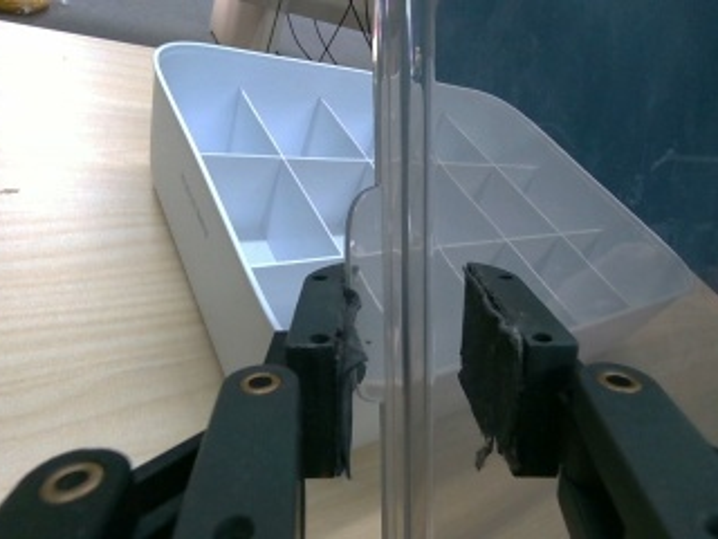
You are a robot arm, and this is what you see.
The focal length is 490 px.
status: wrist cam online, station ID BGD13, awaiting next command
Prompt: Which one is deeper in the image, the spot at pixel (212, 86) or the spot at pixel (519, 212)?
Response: The spot at pixel (212, 86).

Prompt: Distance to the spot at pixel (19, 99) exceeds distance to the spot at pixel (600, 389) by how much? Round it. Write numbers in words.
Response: Ten inches.

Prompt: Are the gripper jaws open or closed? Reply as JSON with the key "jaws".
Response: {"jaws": "open"}

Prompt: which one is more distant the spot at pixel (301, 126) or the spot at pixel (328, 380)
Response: The spot at pixel (301, 126).

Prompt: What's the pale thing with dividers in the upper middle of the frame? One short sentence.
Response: It's a white storage box split into compartments.

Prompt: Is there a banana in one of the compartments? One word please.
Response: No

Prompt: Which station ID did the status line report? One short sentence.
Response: The station ID is BGD13.

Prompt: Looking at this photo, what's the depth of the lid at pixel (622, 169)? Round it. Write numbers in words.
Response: Seven inches.

